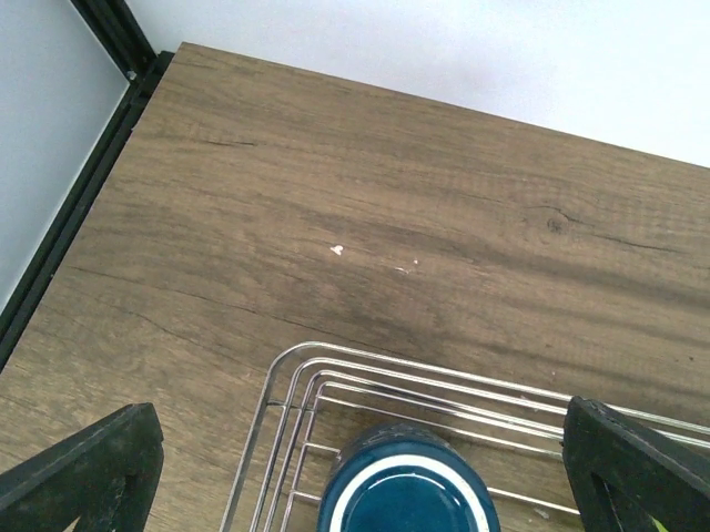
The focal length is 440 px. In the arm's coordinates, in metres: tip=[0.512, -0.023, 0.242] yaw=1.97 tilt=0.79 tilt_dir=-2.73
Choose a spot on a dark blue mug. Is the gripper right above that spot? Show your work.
Dark blue mug: pixel (397, 479)
Where the gripper would land: (365, 430)
Error right in the picture ≈ 0.015 m
Error up in the picture ≈ -0.021 m
Picture right, in the arm's axes = (cos(yaw), sin(yaw)) = (cos(1.97), sin(1.97)) = (-0.389, 0.921)
Picture up, in the arm's axes = (-sin(yaw), cos(yaw)) = (-0.921, -0.389)
Move = error right × picture right + error up × picture up = 0.015 × (-0.389, 0.921) + (-0.021) × (-0.921, -0.389) = (0.014, 0.022) m
Target = tip + move = (0.512, -0.023) + (0.014, 0.022) = (0.526, -0.001) m
Length of the move = √(0.014² + 0.022²) = 0.026 m
Lined up (within 0.02 m)? 0.026 ≥ 0.02, so no
